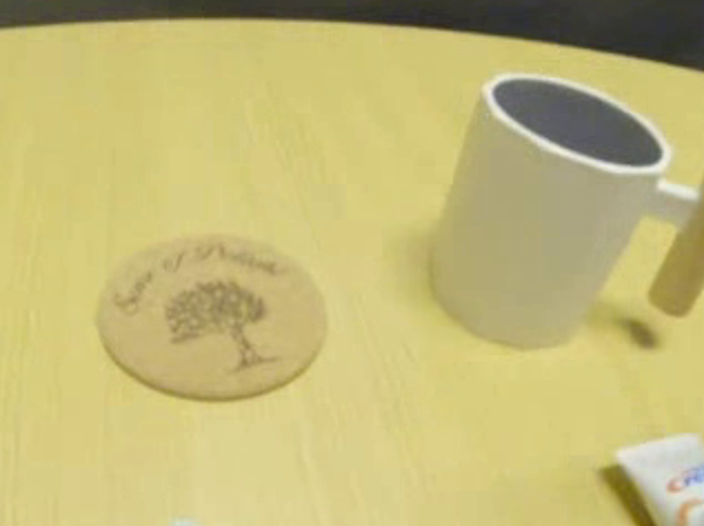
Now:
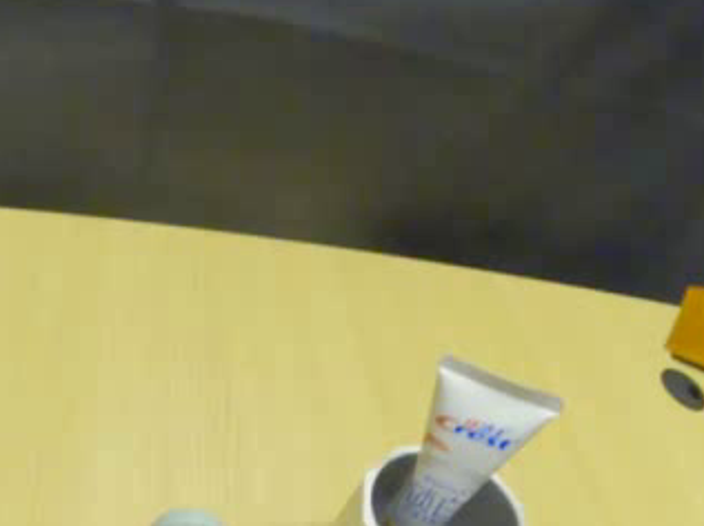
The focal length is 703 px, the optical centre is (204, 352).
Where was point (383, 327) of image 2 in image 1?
[438, 71]
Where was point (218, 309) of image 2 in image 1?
[280, 64]
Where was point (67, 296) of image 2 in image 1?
[131, 67]
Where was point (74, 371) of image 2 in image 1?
[157, 109]
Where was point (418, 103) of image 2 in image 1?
out of view
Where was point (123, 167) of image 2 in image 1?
out of view
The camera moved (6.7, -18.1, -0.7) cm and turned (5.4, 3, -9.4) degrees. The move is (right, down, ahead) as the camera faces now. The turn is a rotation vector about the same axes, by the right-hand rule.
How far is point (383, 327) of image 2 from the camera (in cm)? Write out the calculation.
In image 1: (438, 71)
Lens distortion: too large to triangulate
Depth ~ 63.9 cm
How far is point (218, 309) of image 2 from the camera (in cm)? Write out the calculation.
In image 1: (280, 64)
Lens distortion: too large to triangulate
Depth ~ 61.6 cm
